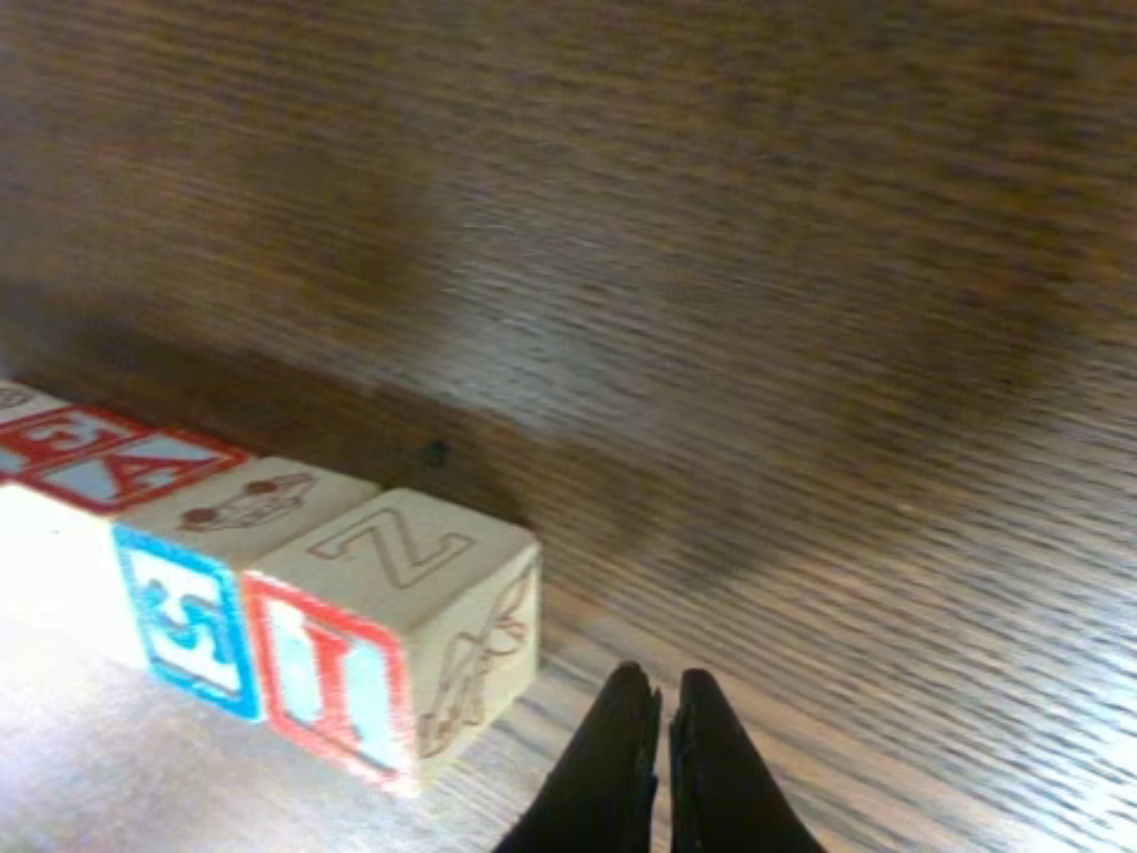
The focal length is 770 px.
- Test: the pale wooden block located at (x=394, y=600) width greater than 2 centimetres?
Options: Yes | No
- Yes
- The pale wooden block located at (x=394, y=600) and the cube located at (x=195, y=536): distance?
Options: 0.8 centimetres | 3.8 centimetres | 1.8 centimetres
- 3.8 centimetres
